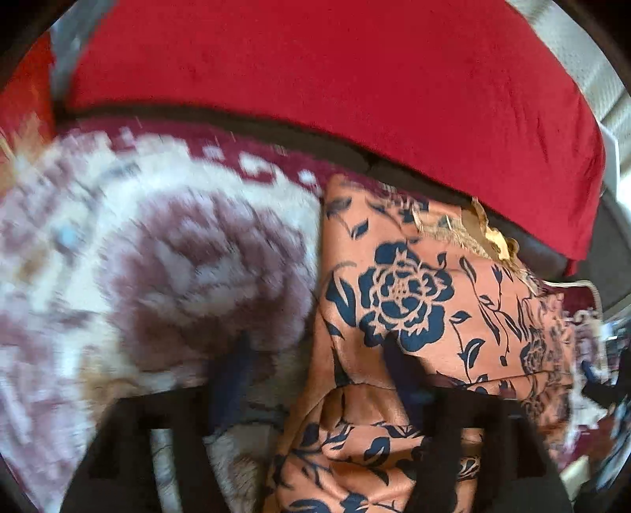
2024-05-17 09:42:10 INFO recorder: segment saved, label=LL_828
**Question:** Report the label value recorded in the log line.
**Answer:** LL_828

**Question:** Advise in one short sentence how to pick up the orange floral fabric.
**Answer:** Pinch a raised fold gently and lift slowly so the thin cloth doesn't snag or slip.

**Question:** Point (465, 131) and the orange small garment near (402, 300): which one is nearer to the camera?
**Answer:** The orange small garment near (402, 300)

**Question:** Tell me if the point near (316, 79) is farther away than the plush floral blanket near (178, 276).
**Answer:** Yes

**Question:** Give the depth of point (471, 160) relative to the camera. Report lengths in cm.
**Answer:** 28.6 centimeters

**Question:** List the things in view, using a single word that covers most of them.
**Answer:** Textiles

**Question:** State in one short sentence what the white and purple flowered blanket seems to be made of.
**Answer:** It seems to be made of a soft, plush synthetic fleece.

**Question:** Quick one: depth of point (309, 204) in cm?
**Answer:** 21.6 centimeters

